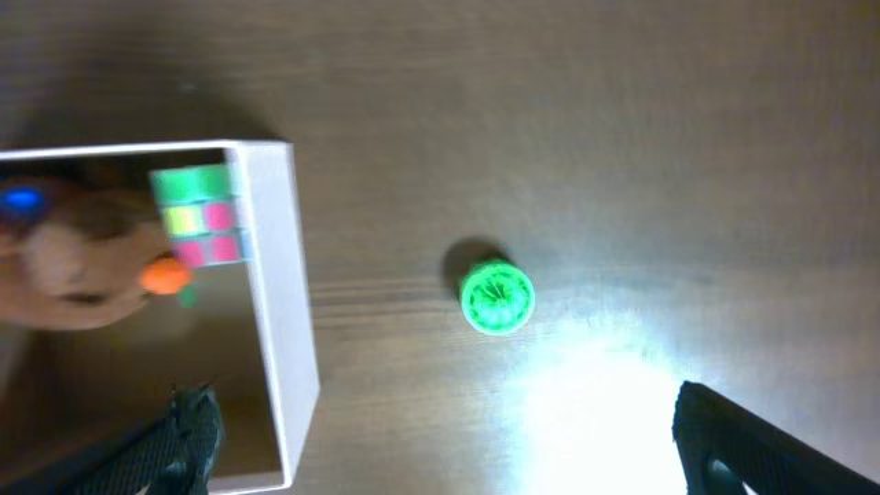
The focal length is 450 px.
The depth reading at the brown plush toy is 8.8 inches.
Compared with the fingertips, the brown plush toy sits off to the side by 7.0 inches left.
